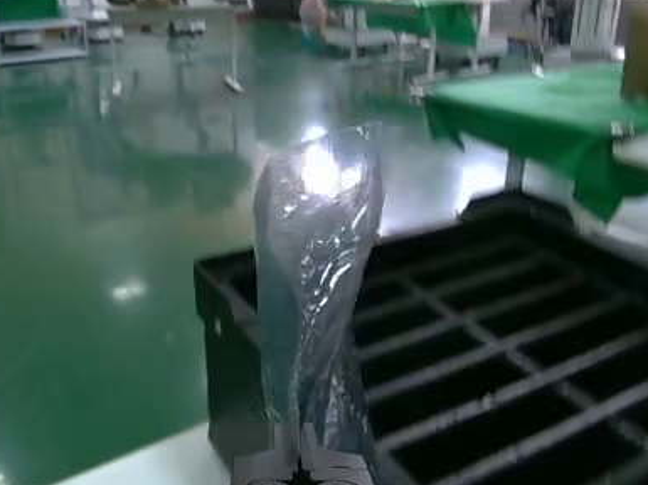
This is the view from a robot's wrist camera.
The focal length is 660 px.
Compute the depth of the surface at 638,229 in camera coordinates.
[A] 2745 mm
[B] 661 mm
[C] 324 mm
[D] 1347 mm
A
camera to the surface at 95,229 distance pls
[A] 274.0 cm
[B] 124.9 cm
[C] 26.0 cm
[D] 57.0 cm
A
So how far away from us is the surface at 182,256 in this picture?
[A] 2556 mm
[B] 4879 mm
A
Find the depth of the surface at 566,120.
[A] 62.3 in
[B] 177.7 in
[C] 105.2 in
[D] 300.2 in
A
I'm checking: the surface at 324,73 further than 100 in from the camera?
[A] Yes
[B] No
A
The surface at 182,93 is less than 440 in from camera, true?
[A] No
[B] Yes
B
